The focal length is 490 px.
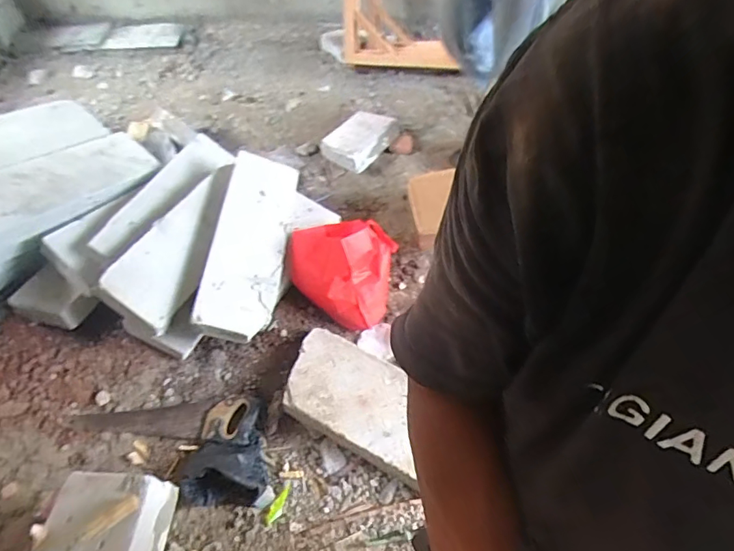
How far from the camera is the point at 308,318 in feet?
4.770

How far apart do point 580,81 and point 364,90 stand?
2204 mm

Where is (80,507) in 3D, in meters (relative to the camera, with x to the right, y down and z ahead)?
(-0.575, 0.465, 0.979)

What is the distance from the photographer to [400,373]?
1340 mm

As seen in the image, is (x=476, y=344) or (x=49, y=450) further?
(x=49, y=450)

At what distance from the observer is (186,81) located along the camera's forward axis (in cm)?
247.0

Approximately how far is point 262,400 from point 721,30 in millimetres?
1293

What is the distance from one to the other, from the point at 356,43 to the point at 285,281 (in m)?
1.428

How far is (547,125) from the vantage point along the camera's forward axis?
190 millimetres

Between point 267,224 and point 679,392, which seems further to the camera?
point 267,224

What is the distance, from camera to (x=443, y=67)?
7.257 feet

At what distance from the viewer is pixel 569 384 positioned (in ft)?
0.721

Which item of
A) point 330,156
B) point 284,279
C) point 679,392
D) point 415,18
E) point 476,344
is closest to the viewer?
point 679,392

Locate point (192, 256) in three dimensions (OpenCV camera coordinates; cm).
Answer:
(-50.9, -5.6, 142.6)

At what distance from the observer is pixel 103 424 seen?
1.289 m

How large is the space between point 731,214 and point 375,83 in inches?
89.38

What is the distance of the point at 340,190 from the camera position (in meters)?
1.837

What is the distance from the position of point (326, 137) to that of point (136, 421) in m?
1.200

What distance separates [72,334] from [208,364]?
1.318 ft

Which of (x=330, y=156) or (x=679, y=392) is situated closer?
(x=679, y=392)

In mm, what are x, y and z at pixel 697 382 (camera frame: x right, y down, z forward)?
(124, 40, 183)

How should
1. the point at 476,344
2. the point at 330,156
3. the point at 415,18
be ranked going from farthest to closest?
1. the point at 415,18
2. the point at 330,156
3. the point at 476,344

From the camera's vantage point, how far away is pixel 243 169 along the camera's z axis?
1504 millimetres
